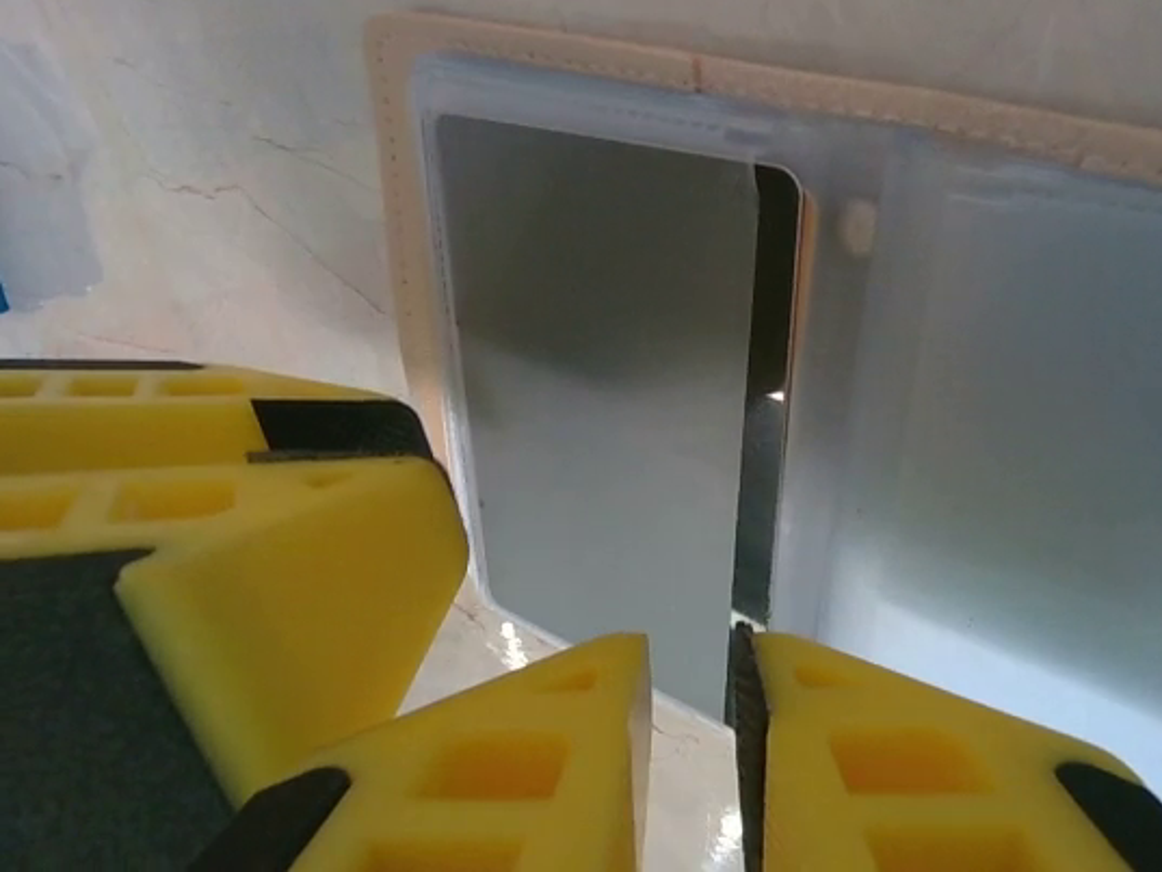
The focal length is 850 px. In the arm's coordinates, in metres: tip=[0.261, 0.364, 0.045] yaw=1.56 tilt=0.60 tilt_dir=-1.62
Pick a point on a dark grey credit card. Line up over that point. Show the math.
Dark grey credit card: at (585, 375)
Where the gripper would land: (803, 554)
Error right in the picture ≈ -0.034 m
Error up in the picture ≈ 0.018 m
Picture right, in the arm's axes = (cos(yaw), sin(yaw)) = (cos(1.56), sin(1.56)) = (0.011, 1.000)
Picture up, in the arm's axes = (-sin(yaw), cos(yaw)) = (-1.000, 0.011)
Move = error right * picture right + error up * picture up = -0.034 * (0.011, 1.000) + 0.018 * (-1.000, 0.011) = (-0.018, -0.034) m
Target = tip + move = (0.261, 0.364) + (-0.018, -0.034) = (0.243, 0.330) m
Distance to move = sqrt((-0.018)^2 + (-0.034)^2) = 0.038 m
Lined up to begin with (within 0.02 m)? 0.038 >= 0.02, so no
